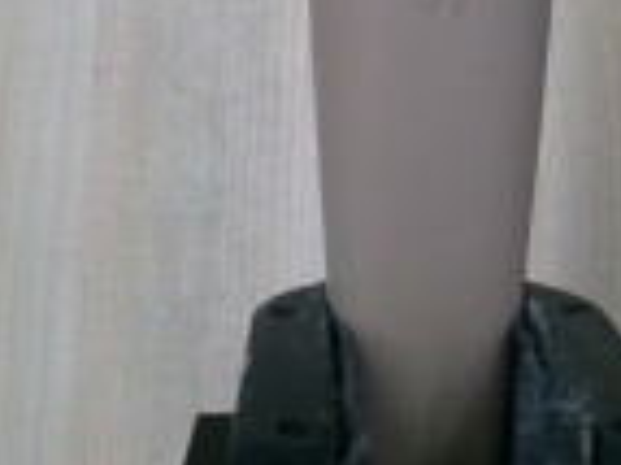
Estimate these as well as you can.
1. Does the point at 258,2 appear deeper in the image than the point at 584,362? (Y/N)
Y
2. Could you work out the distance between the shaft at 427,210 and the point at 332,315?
approximately 1.6 centimetres
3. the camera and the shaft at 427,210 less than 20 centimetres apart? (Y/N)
Y
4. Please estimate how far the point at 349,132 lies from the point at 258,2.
approximately 12.7 centimetres
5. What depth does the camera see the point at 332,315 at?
approximately 9.1 centimetres
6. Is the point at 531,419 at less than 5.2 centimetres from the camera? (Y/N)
N
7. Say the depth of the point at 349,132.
approximately 8.1 centimetres
